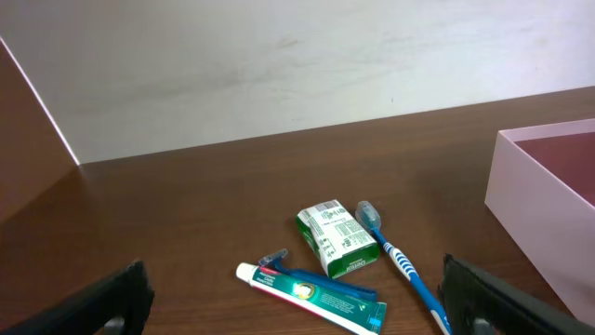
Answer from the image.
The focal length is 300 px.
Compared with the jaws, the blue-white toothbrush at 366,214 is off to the right.
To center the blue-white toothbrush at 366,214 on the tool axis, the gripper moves 7.8 cm to the right and 12.6 cm down.
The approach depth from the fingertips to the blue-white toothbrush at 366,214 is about 21.4 cm.
